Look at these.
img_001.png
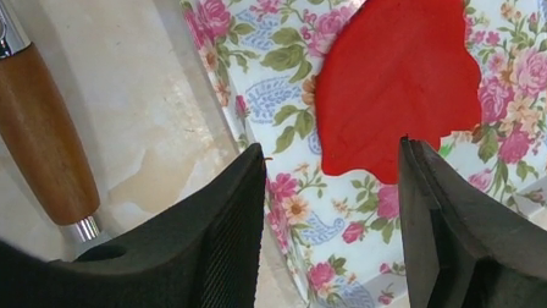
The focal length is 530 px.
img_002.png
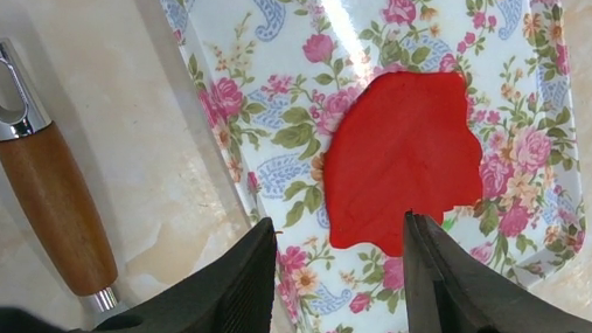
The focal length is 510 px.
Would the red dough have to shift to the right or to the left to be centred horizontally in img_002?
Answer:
left
